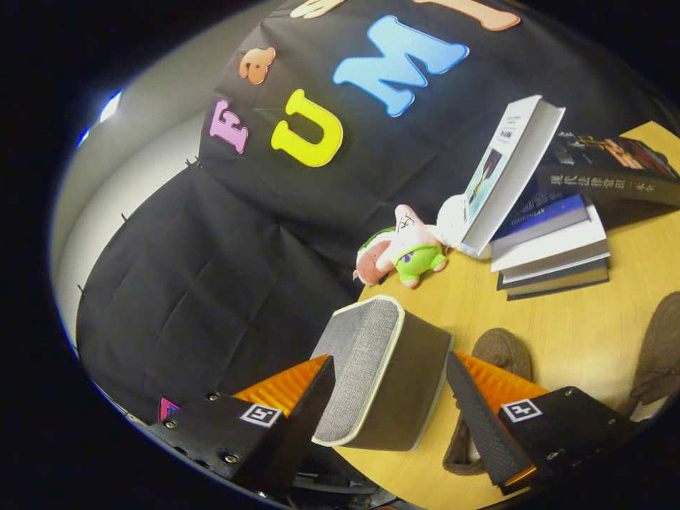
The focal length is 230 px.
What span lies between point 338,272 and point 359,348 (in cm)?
106.3

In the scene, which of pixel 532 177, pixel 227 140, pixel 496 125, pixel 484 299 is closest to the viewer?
pixel 532 177

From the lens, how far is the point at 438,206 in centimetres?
71.2

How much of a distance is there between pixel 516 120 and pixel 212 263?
4.446 ft

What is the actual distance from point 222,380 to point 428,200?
1261 millimetres

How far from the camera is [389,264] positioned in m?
0.643

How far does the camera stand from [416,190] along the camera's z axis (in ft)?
2.363

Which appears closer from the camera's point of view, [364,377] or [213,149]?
[364,377]

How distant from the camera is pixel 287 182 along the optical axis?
1.050 meters

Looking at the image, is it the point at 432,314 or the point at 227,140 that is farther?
the point at 227,140

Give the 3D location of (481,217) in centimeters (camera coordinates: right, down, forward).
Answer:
(17.1, -5.7, 24.6)

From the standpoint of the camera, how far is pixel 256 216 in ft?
4.410

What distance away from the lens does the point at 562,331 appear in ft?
0.557

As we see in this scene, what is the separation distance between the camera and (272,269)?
124.1 cm

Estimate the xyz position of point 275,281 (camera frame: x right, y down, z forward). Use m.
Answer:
(-0.354, 0.158, 1.216)

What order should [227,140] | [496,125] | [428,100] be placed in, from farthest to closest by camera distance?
[227,140], [428,100], [496,125]

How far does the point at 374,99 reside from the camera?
54.9cm

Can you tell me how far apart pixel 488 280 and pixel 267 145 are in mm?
1074

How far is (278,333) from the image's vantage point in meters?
1.086

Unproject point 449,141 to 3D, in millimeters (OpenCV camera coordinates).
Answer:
(285, -374, 527)

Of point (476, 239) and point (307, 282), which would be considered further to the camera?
point (307, 282)

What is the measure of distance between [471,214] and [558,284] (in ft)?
0.557

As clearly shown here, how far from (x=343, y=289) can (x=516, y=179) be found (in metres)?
1.173
